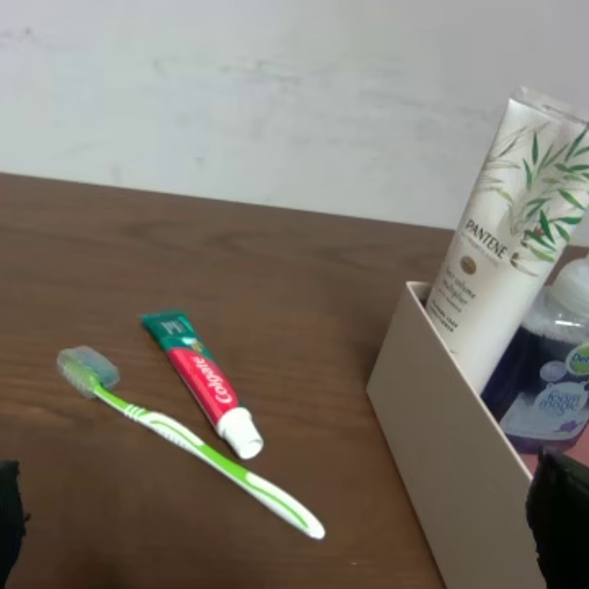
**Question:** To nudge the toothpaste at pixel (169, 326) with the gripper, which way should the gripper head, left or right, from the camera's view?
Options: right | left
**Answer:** left

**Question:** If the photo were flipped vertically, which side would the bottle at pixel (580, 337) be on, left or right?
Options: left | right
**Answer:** right

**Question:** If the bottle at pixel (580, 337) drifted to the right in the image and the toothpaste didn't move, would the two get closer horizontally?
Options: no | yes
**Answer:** no

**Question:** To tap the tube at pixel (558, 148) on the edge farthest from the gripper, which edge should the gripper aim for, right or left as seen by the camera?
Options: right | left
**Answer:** right

